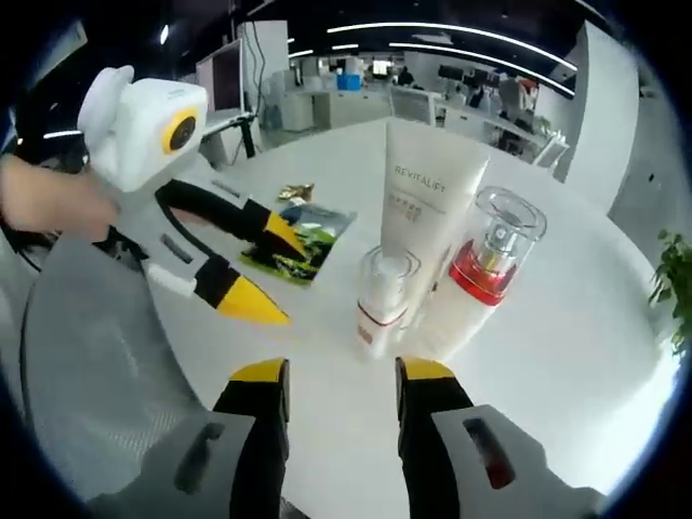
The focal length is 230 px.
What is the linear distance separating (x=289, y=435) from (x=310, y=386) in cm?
5.2

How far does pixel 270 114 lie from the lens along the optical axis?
337.8 cm

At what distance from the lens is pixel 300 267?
0.285m

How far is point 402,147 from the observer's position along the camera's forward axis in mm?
109

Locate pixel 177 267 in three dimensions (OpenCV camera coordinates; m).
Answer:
(-0.097, 0.004, 0.110)

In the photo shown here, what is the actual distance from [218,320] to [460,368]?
0.266m

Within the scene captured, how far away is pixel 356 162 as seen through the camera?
52.3 centimetres

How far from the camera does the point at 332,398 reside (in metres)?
0.177

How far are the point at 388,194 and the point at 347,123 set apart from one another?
2985 mm

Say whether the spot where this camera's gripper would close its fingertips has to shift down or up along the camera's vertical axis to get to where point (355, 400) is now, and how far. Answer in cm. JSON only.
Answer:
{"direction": "down", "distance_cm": 6.8}

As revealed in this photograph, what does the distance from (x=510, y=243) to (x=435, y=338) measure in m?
0.091

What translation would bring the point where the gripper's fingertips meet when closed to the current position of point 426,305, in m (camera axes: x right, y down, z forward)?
(0.047, -0.024, 0.022)

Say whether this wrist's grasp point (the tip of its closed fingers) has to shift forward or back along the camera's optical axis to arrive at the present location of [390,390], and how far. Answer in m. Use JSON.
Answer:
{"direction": "forward", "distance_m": 0.051}

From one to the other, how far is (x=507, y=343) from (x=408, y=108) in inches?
81.48

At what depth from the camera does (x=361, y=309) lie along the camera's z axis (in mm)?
153

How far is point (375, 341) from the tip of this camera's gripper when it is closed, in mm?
34

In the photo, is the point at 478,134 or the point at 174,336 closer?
the point at 174,336

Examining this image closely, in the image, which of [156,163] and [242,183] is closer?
[156,163]

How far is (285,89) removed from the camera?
303.4 centimetres

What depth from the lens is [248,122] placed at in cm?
59.7

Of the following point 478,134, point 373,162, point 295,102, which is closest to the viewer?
point 373,162

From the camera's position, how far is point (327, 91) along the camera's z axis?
96.65 inches

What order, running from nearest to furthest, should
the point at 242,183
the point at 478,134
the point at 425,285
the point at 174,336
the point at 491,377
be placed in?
the point at 425,285 < the point at 491,377 < the point at 174,336 < the point at 242,183 < the point at 478,134

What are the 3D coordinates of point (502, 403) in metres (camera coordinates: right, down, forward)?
(0.159, 0.143, 0.152)

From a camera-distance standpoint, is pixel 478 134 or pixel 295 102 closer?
pixel 478 134

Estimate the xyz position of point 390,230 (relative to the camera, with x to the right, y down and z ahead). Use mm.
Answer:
(30, -19, 141)

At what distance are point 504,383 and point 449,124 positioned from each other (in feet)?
8.010
